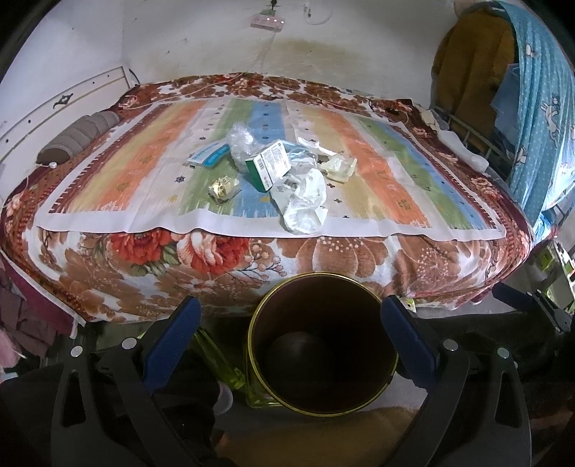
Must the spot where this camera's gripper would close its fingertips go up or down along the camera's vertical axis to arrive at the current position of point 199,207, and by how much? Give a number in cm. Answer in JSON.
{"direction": "up", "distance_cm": 8.8}

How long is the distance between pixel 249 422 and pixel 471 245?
2.903ft

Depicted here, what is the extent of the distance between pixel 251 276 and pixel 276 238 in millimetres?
77

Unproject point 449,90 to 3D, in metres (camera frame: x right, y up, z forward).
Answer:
(1.050, 0.978, 0.932)

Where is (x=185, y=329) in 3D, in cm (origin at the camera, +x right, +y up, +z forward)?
(-5.0, -4.4, 9.0)

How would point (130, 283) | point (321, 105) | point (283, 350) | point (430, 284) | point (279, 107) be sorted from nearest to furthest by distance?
point (130, 283) < point (430, 284) < point (283, 350) < point (279, 107) < point (321, 105)

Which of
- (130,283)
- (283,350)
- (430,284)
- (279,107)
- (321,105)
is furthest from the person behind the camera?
(321,105)

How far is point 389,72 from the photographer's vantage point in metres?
1.044

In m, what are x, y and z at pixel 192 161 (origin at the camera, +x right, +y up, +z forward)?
(-0.226, 0.174, 0.450)

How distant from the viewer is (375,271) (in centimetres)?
39.0

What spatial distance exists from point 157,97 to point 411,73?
1.601 meters

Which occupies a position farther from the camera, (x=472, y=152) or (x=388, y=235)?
(x=472, y=152)

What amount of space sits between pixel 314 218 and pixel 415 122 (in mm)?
1225

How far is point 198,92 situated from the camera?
3.011 feet

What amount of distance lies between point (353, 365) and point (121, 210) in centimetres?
57.7

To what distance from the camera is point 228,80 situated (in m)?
1.023

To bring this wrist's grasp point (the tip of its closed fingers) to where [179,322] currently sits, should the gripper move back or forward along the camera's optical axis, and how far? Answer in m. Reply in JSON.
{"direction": "back", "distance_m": 0.044}

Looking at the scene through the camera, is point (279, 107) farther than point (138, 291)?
Yes

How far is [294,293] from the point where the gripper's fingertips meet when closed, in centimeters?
27.9

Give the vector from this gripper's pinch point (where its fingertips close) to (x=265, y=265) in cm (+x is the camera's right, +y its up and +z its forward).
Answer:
(-4.1, -1.0, 21.9)

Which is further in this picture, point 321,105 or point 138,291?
point 321,105

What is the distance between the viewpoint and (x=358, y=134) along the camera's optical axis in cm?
78.2

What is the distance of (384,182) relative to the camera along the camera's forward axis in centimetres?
54.6

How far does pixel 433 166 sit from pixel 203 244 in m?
0.880

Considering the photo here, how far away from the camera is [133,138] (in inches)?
21.70

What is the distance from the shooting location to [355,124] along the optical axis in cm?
87.0

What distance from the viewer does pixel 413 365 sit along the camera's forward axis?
0.229 ft
